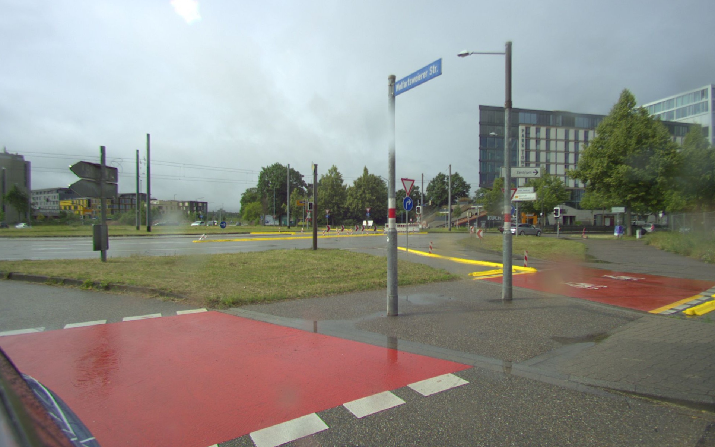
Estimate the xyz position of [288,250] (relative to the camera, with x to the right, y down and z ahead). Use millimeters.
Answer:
(-2617, 1141, 15283)

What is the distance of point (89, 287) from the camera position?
25.6 feet

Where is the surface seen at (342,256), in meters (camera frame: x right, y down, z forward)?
(-0.34, 1.15, 13.05)

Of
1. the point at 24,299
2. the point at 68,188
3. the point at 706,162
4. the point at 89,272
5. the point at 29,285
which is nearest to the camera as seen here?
the point at 24,299

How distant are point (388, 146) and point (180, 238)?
23506 mm

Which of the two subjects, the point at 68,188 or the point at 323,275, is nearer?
the point at 323,275

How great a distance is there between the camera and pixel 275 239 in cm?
2540

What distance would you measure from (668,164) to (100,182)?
42375 millimetres

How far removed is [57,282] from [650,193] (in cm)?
4464

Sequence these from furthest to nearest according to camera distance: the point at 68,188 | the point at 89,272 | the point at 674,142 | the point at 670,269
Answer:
the point at 674,142, the point at 670,269, the point at 68,188, the point at 89,272

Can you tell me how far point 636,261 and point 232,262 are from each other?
14436 millimetres

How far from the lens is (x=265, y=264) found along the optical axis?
10.8m

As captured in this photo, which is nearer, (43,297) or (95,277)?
(43,297)

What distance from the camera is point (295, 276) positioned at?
27.9ft

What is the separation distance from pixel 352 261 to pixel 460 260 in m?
4.61

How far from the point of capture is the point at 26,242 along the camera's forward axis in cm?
2103

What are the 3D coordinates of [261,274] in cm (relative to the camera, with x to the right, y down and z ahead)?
(-217, 121, 893)

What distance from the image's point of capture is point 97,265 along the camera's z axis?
10.3m

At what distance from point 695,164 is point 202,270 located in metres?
45.1

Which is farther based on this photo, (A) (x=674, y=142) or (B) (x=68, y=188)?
(A) (x=674, y=142)

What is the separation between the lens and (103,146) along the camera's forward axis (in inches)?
433

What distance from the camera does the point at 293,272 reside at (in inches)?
367

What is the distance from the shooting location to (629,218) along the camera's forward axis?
1517 inches
